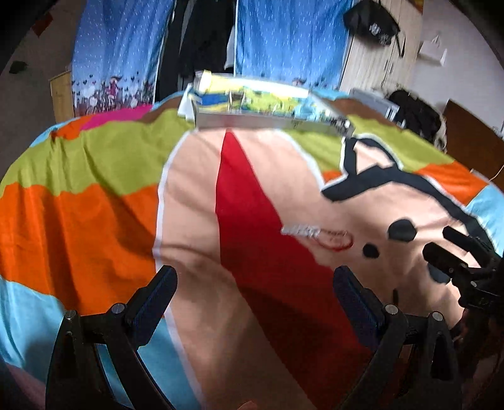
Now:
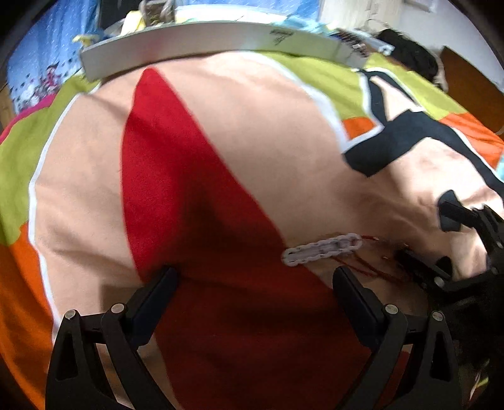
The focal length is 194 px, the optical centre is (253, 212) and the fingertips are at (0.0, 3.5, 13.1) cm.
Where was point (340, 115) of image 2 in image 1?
[321, 169]
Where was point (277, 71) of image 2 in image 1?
[291, 144]
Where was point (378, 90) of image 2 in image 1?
[353, 153]
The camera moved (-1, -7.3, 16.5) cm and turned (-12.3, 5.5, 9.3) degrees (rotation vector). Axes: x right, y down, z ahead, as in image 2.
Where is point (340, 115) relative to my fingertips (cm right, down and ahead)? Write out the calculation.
In image 1: (321, 169)
Lens distortion: too large to triangulate
Depth by eye: about 15.8 cm
Right of the camera: about 8.6 cm
Down from the camera: about -9.5 cm
From the fingertips = (right, down, depth) - fingertips = (8.6, -9.5, 15.8) - (0.0, 3.5, 13.1) = (8.6, -13.0, 2.7) cm
Between the fingers? no
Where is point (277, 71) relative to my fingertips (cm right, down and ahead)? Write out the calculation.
In image 1: (291, 144)
Lens distortion: too large to triangulate
Depth by eye: about 14.7 cm
Right of the camera: about 2.3 cm
Down from the camera: about -13.4 cm
From the fingertips = (right, down, depth) - fingertips = (2.3, -13.4, 14.7) - (0.0, 3.5, 13.1) = (2.3, -16.9, 1.6) cm
Between the fingers? no
